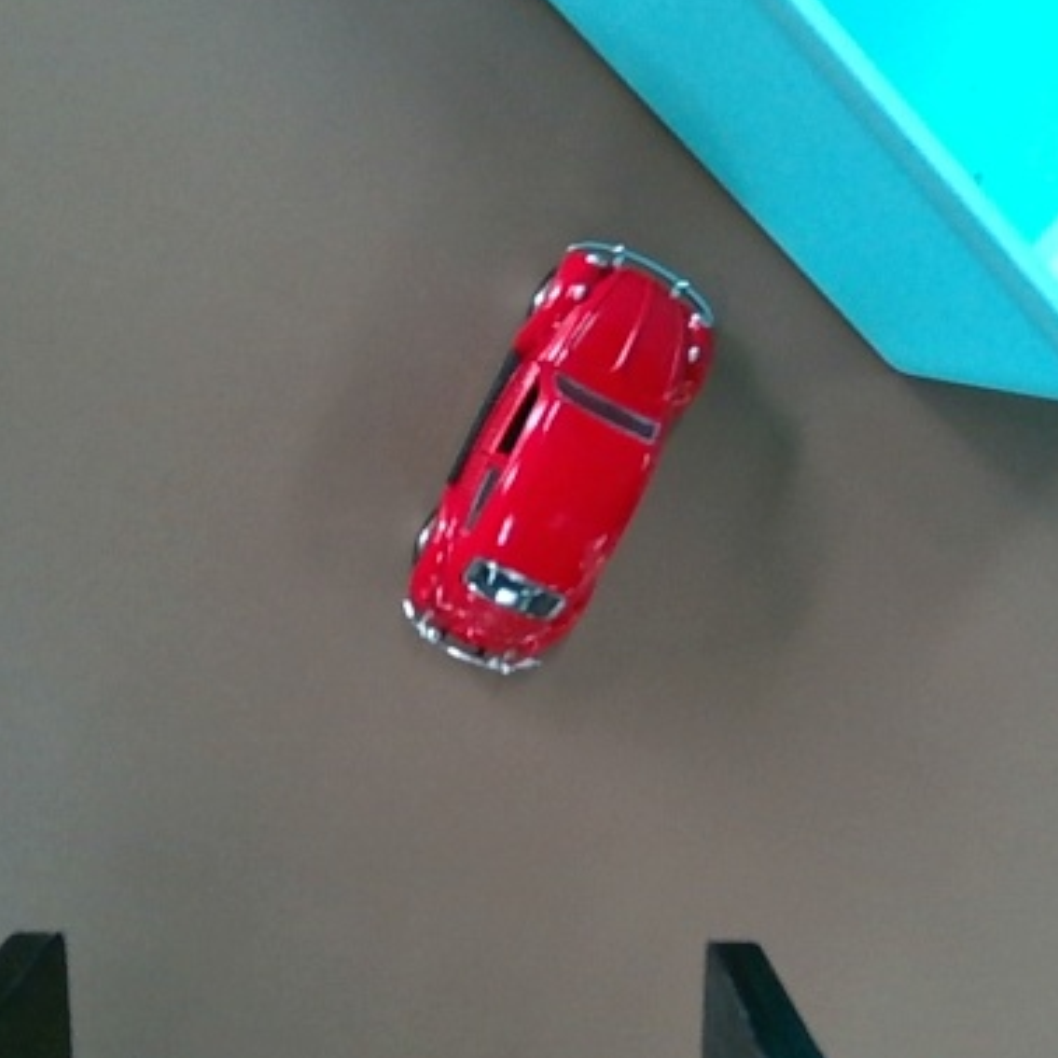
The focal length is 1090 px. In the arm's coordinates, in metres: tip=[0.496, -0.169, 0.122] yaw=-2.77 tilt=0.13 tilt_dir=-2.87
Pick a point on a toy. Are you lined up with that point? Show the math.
Toy: at (611, 354)
Where the gripper would land: (358, 726)
Gap right in the image ≈ 0.054 m
Gap up in the image ≈ 0.096 m
Image right, in the arm's axes = (cos(yaw), sin(yaw)) = (cos(-2.77), sin(-2.77)) = (-0.932, -0.363)
Image up, in the arm's axes = (-sin(yaw), cos(yaw)) = (0.363, -0.932)
Move = gap right × image right + gap up × image up = 0.054 × (-0.932, -0.363) + 0.096 × (0.363, -0.932) = (-0.015, -0.109) m
Target = tip + move = (0.496, -0.169) + (-0.015, -0.109) = (0.481, -0.278) m
Distance to move = √((-0.015)² + (-0.109)²) = 0.110 m
Lined up (within 0.02 m)? 0.110 ≥ 0.02, so no
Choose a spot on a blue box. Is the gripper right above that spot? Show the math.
Blue box: at (1039, 130)
Where the gripper would land: (358, 726)
Gap right in the image ≈ 0.196 m
Gap up in the image ≈ 0.161 m
Image right, in the arm's axes = (cos(yaw), sin(yaw)) = (cos(-2.77), sin(-2.77)) = (-0.932, -0.363)
Image up, in the arm's axes = (-sin(yaw), cos(yaw)) = (0.363, -0.932)
Move = gap right × image right + gap up × image up = 0.196 × (-0.932, -0.363) + 0.161 × (0.363, -0.932) = (-0.124, -0.221) m
Target = tip + move = (0.496, -0.169) + (-0.124, -0.221) = (0.372, -0.390) m
Distance to move = √((-0.124)² + (-0.221)²) = 0.253 m
Lined up (within 0.02 m)? 0.253 ≥ 0.02, so no
